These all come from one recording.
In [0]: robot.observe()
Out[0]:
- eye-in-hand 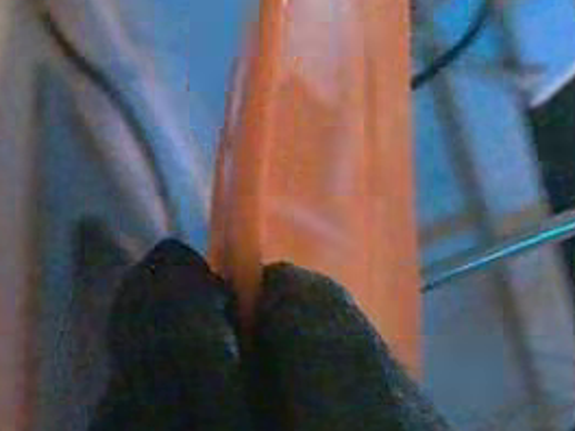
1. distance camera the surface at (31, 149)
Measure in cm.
Roughly 35.7 cm from the viewpoint.
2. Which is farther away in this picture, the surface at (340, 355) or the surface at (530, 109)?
The farther one is the surface at (530, 109).
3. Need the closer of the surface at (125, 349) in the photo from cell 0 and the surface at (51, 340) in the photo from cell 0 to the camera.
The surface at (125, 349) in the photo from cell 0 is nearer.
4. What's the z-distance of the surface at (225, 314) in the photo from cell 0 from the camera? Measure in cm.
Approximately 8.2 cm.
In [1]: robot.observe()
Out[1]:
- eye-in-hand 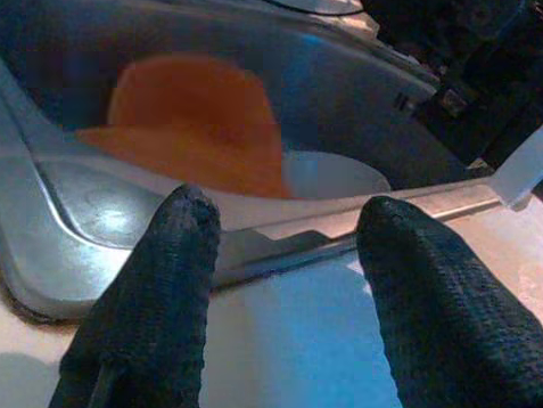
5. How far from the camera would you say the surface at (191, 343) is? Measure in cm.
Looks like 7.3 cm.
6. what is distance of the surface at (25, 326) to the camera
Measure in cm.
11.2 cm from the camera.
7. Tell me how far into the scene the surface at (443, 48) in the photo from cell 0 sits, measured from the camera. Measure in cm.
About 54.2 cm.
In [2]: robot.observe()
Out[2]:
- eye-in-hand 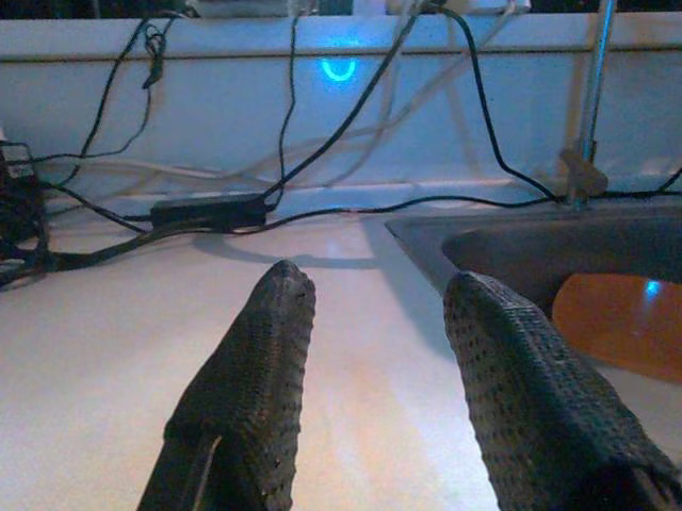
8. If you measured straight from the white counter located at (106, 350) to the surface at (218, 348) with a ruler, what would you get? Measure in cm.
Just about 22.5 cm.
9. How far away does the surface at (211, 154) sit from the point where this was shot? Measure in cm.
It's about 53.6 cm away.
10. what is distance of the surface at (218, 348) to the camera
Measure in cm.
Roughly 7.2 cm from the viewpoint.
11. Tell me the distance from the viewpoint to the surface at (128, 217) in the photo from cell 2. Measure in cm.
Its depth is about 51.2 cm.
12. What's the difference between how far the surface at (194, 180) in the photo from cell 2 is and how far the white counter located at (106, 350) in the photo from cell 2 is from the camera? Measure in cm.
I'd say 28.7 cm.
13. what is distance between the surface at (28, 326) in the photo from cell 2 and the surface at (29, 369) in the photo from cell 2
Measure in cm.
Somewhere around 6.7 cm.
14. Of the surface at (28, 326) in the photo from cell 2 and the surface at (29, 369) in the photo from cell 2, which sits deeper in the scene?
The surface at (28, 326) in the photo from cell 2 is further.
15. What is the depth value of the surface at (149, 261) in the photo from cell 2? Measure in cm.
About 41.5 cm from the camera.
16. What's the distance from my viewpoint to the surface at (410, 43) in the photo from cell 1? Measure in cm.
About 16.9 cm.
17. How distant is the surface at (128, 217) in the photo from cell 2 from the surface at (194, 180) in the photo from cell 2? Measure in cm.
Just about 9.1 cm.
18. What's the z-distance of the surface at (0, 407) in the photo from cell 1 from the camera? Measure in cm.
The camera is 9.8 cm from the surface at (0, 407) in the photo from cell 1.
